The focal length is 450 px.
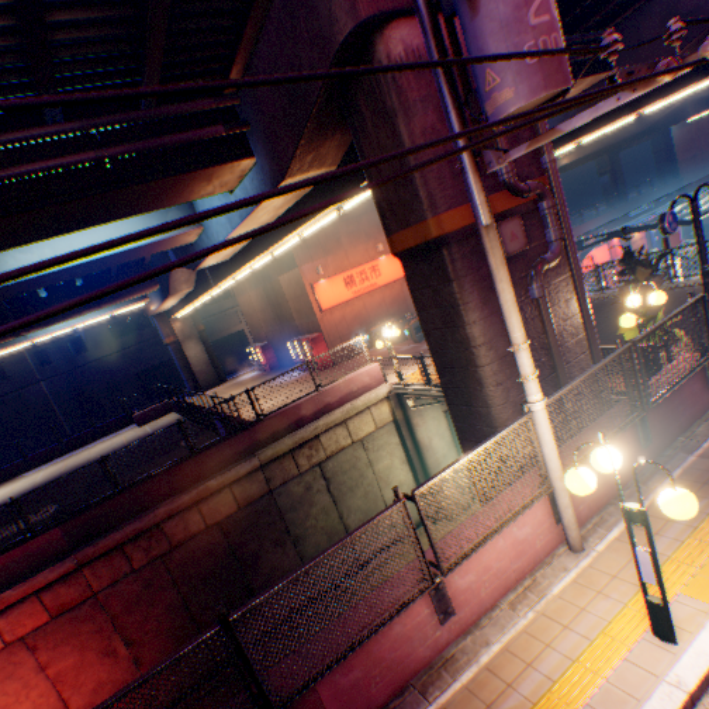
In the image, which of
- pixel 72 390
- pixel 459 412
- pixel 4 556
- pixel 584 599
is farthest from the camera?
pixel 72 390

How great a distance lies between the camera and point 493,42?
174 inches

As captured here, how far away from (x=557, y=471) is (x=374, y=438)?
11695mm

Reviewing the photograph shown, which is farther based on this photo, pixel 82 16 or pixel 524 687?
pixel 82 16

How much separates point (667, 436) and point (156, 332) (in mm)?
43772

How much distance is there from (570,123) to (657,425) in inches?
227

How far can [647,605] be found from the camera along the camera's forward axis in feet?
15.7

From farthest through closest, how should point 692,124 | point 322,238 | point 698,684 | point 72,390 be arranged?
point 692,124 > point 72,390 > point 322,238 > point 698,684

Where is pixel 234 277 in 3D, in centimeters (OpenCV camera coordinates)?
(-540, -334, 2006)

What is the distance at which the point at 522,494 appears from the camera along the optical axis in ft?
21.2

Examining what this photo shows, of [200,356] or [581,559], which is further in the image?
[200,356]

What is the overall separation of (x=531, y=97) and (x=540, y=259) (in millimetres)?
4378

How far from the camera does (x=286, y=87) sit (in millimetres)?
8412

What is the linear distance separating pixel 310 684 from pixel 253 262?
14668 mm

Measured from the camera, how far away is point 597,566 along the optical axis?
19.9ft

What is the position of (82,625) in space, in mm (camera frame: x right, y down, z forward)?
(-8028, 7983, 12135)

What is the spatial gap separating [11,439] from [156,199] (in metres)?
38.7

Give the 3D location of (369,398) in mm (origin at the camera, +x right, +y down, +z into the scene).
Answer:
(523, 1758, 17264)

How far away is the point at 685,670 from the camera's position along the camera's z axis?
14.5 ft

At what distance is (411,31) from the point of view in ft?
24.0

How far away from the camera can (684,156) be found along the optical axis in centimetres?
5273

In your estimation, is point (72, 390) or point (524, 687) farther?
point (72, 390)

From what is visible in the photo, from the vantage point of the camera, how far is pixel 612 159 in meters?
63.2
